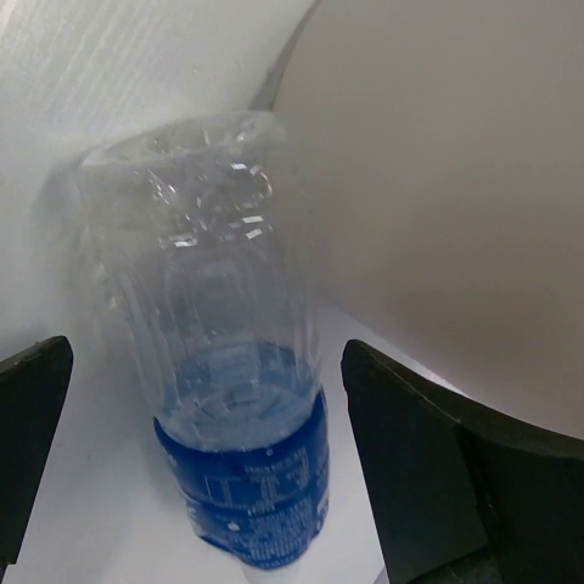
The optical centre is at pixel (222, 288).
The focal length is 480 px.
I need the 3D location of the blue label in the camera's coordinate frame (x forward, y left, z up). What is it in inches? (6.4, -0.4, -2.9)
Relative to the gripper's fingertips, what are the x, y and z of the bottle? Camera axes x forward, y left, z up; units inches. (1.1, 0.3, 1.5)
